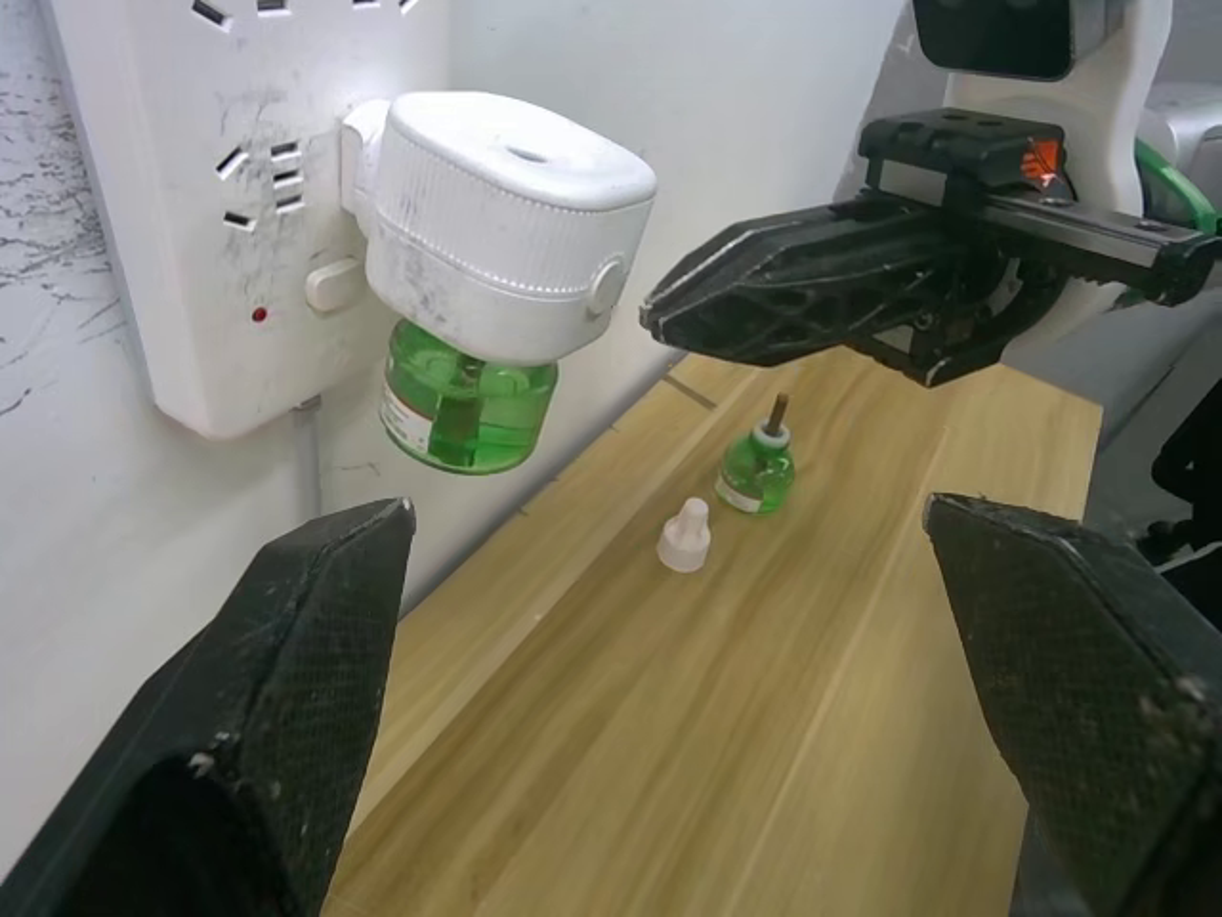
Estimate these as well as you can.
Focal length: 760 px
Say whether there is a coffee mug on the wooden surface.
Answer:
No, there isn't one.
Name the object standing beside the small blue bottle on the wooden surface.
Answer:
The bottle is green; a small white cap is beside it.
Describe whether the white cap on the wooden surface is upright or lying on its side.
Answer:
The white cap is standing upright.
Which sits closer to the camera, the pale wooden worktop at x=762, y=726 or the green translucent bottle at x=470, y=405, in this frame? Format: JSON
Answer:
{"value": "green translucent bottle"}
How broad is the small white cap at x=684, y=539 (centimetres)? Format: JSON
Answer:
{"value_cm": 3}
